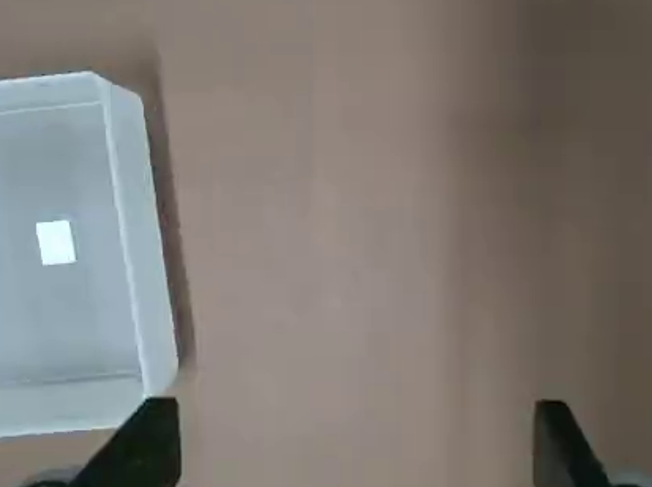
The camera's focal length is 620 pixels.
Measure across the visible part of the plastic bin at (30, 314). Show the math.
Actual span: about 32.5 cm
Opposite edges: (3, 81), (37, 433)
Span in the image = sqrt((37 - 3)^2 + (433 - 81)^2) = 354 px
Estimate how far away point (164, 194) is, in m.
0.636
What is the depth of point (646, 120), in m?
0.621
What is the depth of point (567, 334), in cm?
64.7
